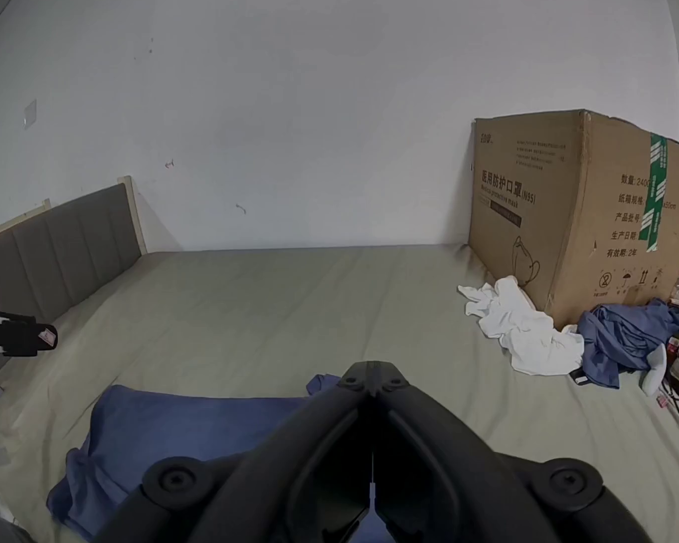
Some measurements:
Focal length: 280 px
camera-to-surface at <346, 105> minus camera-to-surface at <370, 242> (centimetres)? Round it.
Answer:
Approx. -22 cm.
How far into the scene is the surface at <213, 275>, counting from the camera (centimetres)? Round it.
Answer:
Approx. 94 cm.
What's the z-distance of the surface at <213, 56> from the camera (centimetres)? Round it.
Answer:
Approx. 84 cm.
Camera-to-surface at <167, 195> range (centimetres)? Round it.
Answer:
Approx. 112 cm.
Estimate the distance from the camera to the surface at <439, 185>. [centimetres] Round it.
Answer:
Approx. 100 cm.
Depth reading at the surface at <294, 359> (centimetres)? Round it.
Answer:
Approx. 56 cm.
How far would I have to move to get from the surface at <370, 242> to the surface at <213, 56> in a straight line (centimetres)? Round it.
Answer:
Approx. 101 cm.
